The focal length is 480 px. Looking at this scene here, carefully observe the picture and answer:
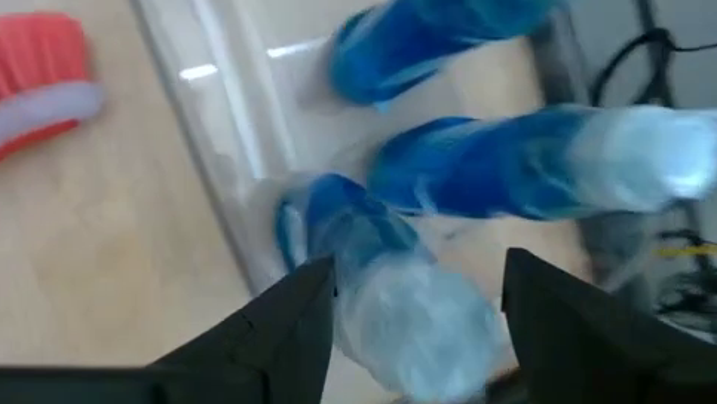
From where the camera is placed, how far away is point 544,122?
0.15 metres

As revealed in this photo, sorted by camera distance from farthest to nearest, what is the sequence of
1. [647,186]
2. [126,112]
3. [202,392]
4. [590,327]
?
[126,112] → [647,186] → [590,327] → [202,392]

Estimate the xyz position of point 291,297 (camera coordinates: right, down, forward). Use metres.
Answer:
(-0.011, 0.016, 0.080)

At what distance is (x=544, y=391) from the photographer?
85 mm

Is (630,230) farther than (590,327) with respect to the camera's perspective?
Yes

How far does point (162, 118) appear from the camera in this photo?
24.0 centimetres

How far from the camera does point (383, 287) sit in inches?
4.87

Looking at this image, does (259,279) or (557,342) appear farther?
(259,279)

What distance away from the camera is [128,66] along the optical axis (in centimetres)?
23.4

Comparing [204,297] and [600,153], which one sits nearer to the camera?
[600,153]

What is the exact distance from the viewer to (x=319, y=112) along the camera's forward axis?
26.3cm

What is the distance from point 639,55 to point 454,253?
4.457 feet

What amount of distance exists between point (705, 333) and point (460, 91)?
119.0 centimetres

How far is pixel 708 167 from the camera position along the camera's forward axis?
0.12 meters

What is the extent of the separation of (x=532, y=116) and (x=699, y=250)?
1720mm

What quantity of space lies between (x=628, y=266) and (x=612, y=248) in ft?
0.06

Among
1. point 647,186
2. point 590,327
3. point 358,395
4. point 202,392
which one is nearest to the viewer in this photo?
point 202,392

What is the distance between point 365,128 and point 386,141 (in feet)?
0.05

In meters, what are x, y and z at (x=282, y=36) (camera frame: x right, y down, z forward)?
(-0.041, -0.089, 0.256)

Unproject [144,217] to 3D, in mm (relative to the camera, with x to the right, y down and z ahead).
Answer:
(-106, 8, 239)

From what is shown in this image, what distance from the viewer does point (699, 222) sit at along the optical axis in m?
1.52

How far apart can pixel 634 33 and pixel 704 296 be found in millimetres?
784

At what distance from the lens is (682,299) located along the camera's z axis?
114.8cm
